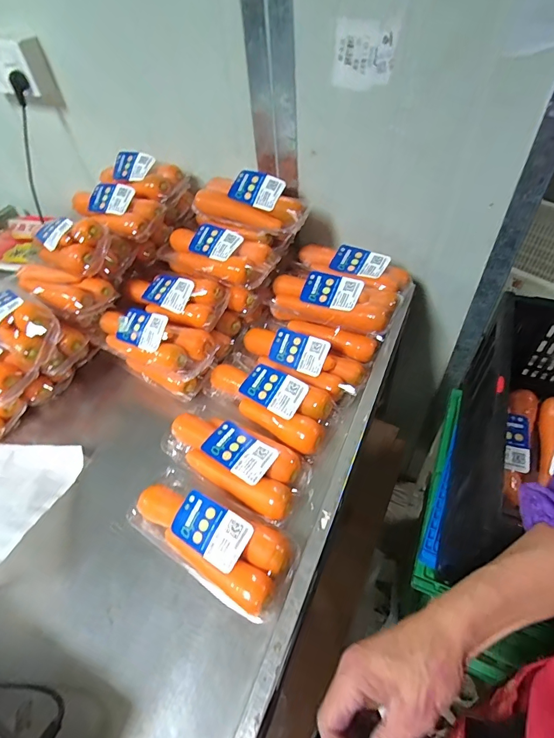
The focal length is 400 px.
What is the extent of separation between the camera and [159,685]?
444 millimetres

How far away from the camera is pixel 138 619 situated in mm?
485

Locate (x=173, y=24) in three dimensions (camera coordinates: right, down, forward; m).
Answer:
(-0.181, -0.605, 0.709)

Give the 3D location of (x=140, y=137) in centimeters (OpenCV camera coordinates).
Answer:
(-30.7, -52.0, 90.7)

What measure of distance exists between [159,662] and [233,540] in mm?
153

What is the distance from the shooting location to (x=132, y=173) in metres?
0.814

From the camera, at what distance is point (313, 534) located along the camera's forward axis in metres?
0.499

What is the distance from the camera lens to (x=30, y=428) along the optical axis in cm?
69.8

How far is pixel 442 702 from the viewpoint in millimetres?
266

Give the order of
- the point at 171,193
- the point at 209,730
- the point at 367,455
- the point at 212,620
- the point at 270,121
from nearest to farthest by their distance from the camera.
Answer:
1. the point at 209,730
2. the point at 212,620
3. the point at 270,121
4. the point at 171,193
5. the point at 367,455

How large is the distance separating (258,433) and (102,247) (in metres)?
0.423

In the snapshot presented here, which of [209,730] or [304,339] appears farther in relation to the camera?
[304,339]

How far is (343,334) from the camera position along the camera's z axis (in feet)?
2.266

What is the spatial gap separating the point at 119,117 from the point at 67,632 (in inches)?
37.64

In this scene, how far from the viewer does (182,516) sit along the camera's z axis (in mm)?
513

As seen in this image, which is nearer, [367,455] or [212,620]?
[212,620]

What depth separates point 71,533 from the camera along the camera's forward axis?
1.834 ft

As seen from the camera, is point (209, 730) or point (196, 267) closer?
point (209, 730)

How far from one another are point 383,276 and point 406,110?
0.246 meters

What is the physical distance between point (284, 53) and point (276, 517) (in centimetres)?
69.2

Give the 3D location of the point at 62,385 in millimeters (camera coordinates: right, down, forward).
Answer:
(-387, 31, 730)

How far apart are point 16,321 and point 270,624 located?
56.3 cm

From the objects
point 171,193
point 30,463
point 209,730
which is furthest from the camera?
point 171,193
